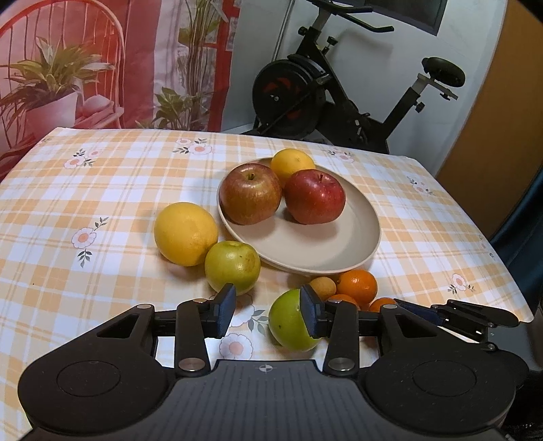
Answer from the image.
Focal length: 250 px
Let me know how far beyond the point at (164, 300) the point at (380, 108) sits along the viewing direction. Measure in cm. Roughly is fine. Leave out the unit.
102
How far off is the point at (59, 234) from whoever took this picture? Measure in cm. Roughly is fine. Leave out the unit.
22
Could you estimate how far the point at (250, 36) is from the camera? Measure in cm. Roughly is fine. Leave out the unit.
116
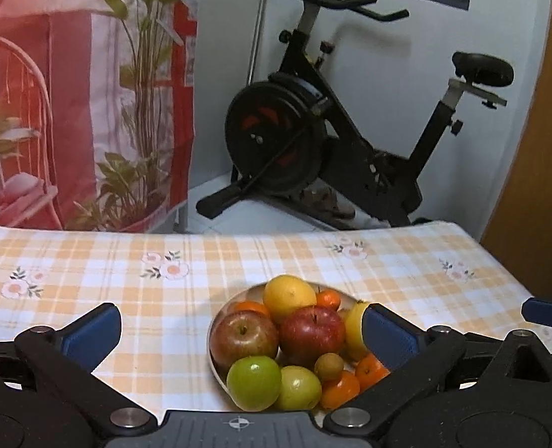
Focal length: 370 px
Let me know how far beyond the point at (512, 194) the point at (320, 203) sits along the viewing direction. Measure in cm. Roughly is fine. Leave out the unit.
83
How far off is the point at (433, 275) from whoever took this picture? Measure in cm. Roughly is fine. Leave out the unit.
54
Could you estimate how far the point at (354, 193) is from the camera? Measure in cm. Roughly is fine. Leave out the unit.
140
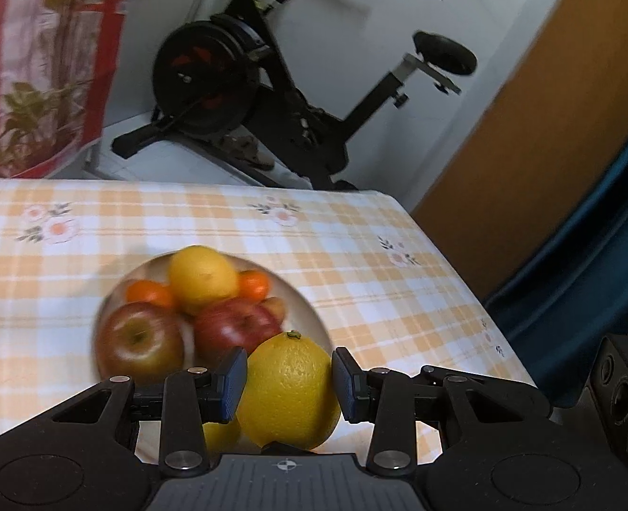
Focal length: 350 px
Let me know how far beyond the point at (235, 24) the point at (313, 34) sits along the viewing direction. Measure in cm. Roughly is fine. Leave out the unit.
21
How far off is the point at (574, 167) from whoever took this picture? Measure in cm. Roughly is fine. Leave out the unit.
65
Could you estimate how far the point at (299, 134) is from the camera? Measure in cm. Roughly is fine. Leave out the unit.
115
